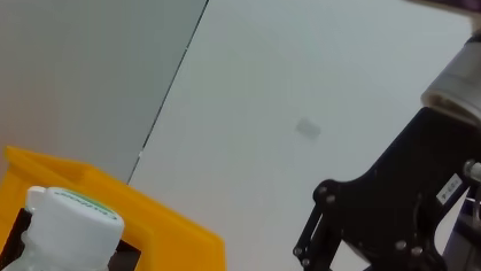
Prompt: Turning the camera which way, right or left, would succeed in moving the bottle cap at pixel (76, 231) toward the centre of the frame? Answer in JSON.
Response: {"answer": "left"}

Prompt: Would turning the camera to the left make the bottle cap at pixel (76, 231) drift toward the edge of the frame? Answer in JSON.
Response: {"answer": "no"}

